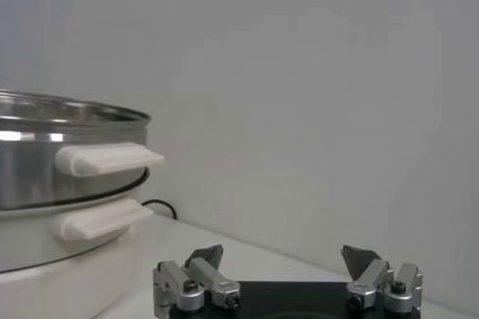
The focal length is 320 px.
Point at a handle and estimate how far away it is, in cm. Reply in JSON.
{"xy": [85, 161], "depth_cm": 25.4}
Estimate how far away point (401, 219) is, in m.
0.485
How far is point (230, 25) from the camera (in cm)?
54.3
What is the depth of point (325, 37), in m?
0.486
